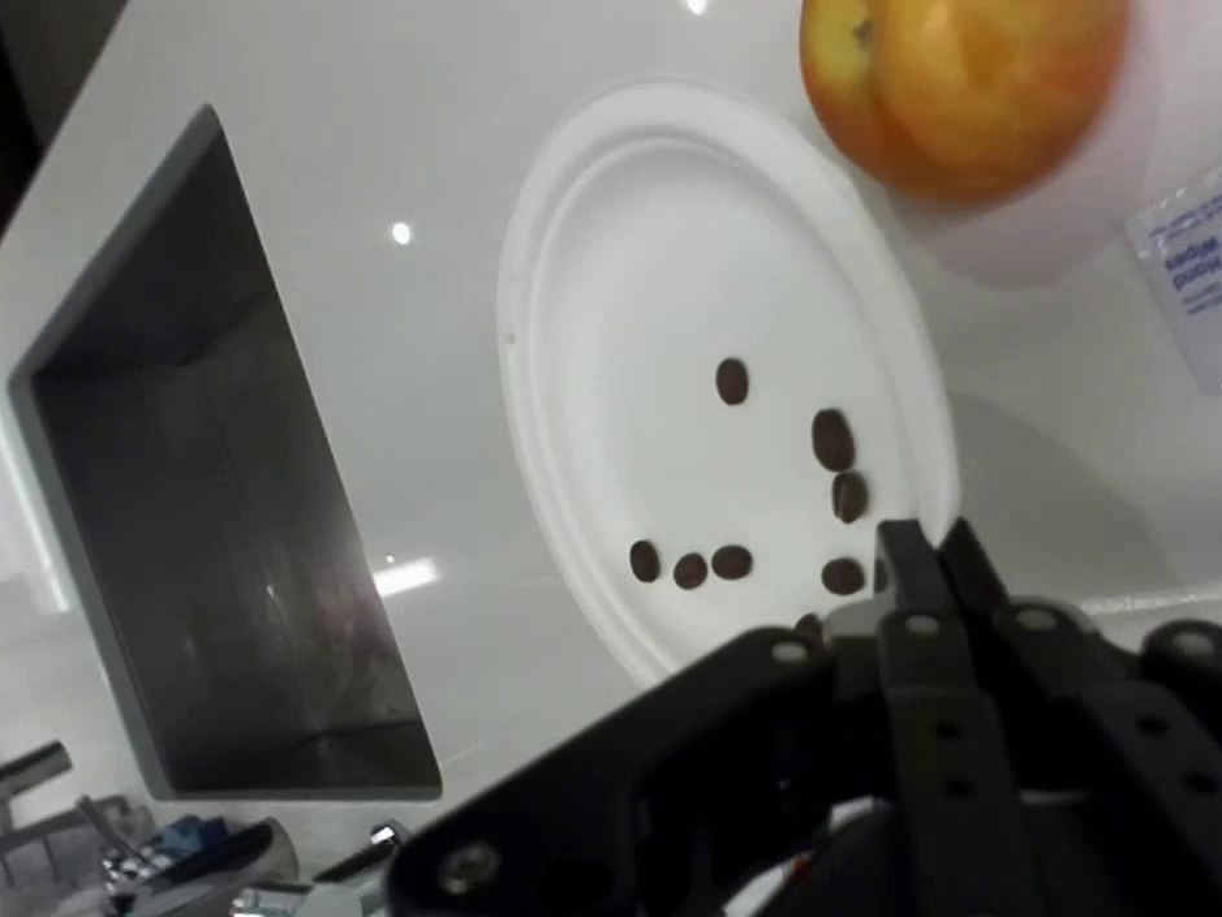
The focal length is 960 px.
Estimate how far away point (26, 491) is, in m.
0.94
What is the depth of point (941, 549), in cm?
15.7
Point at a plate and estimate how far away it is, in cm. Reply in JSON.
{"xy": [659, 301], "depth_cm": 21.0}
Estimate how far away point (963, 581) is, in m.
0.14
